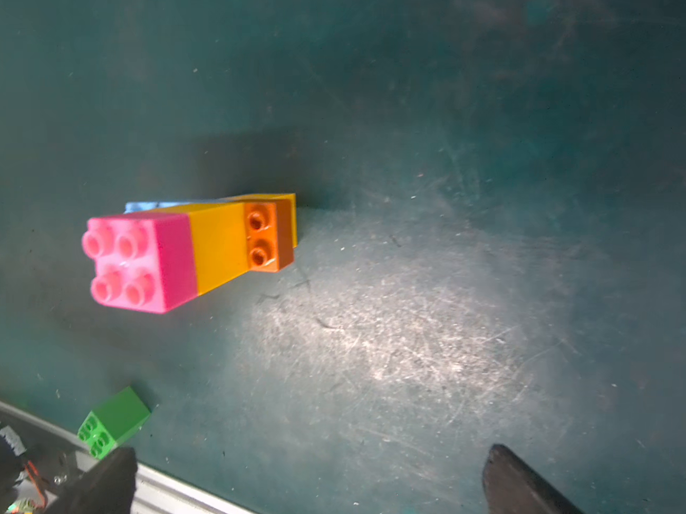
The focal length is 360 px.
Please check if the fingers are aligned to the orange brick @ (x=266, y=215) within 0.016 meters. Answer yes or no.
No
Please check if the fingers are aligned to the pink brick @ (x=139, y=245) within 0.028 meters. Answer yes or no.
No
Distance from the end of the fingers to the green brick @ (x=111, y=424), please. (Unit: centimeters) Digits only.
27.0
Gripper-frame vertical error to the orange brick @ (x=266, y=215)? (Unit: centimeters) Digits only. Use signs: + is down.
-3.2
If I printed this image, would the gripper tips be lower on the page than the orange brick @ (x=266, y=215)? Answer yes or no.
Yes
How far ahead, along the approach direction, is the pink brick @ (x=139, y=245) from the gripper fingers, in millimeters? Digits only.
52
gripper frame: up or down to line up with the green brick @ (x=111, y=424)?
down
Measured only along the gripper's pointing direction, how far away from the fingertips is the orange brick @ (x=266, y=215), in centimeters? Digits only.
10.3
